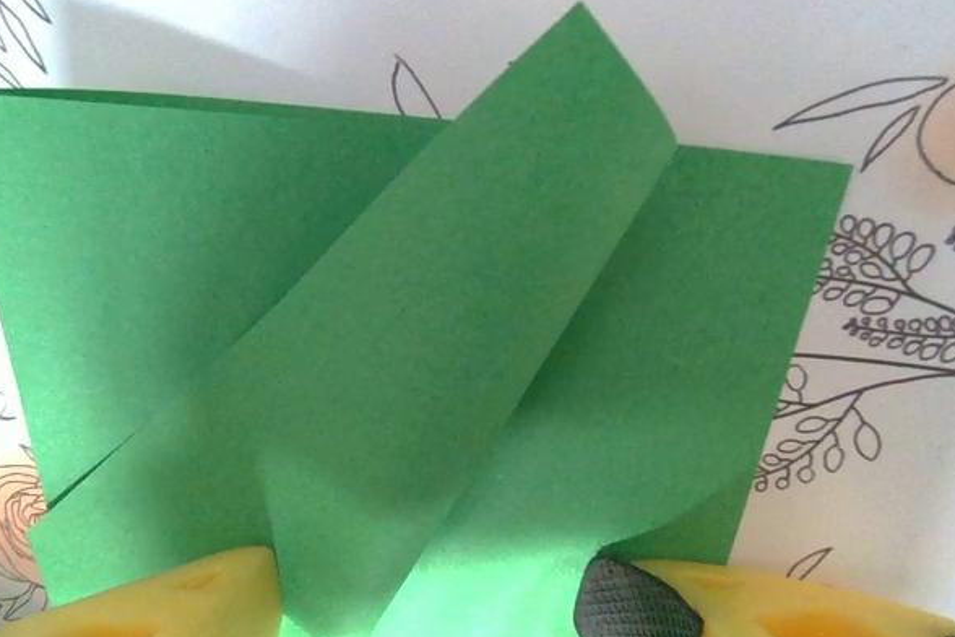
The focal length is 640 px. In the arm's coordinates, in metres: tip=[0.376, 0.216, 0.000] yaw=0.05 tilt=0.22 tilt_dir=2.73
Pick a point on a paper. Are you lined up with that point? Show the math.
Paper: at (361, 429)
Going straight down, the gripper lands at: (459, 572)
Error right in the image: about -0.011 m
Error up in the image: about 0.027 m
Image right, in the arm's axes = (cos(yaw), sin(yaw)) = (cos(0.05), sin(0.05)) = (0.999, 0.050)
Image up, in the arm's axes = (-sin(yaw), cos(yaw)) = (-0.050, 0.999)
Move = error right * image right + error up * image up = -0.011 * (0.999, 0.050) + 0.027 * (-0.050, 0.999) = (-0.012, 0.026) m
New position = tip + move = (0.376, 0.216) + (-0.012, 0.026) = (0.364, 0.242) m
Length of the move = sqrt((-0.012)^2 + 0.026^2) = 0.029 m
Lined up (within 0.02 m)? 0.029 >= 0.02, so no
